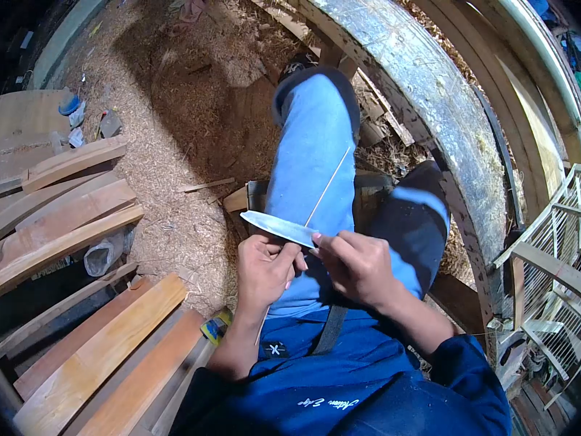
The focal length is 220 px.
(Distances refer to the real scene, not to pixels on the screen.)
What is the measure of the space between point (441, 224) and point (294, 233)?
356 millimetres

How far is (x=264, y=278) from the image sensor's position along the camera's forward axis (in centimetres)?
26.7

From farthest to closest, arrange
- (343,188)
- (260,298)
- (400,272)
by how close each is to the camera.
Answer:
(400,272), (343,188), (260,298)

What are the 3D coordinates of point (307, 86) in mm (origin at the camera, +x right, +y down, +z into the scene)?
(25, -194, 289)

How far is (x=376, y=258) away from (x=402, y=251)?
0.156 m

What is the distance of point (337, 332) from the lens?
29.3 centimetres

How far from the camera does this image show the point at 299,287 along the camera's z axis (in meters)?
0.320

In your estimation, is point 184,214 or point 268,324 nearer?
point 268,324

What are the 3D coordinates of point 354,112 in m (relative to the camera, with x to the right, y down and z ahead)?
(0.099, -0.162, 0.306)

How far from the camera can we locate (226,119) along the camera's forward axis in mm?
815

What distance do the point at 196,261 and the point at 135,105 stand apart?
2.809 feet

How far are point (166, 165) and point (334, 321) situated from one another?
2.863 ft

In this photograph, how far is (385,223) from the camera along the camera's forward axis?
43.5 cm

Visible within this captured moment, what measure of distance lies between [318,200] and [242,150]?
629 millimetres

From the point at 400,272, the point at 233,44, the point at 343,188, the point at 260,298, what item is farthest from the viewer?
the point at 233,44

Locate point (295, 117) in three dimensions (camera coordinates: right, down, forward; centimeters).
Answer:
(0.8, -14.6, 30.3)

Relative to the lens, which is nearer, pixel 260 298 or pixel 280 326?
pixel 260 298

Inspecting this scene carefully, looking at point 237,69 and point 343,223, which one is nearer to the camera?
point 343,223

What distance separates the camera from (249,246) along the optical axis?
28.0 cm

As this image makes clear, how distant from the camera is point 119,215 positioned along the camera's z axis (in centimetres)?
75.4

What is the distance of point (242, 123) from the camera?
825 mm

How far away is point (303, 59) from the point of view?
2.092 ft

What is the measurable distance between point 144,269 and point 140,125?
27.54 inches
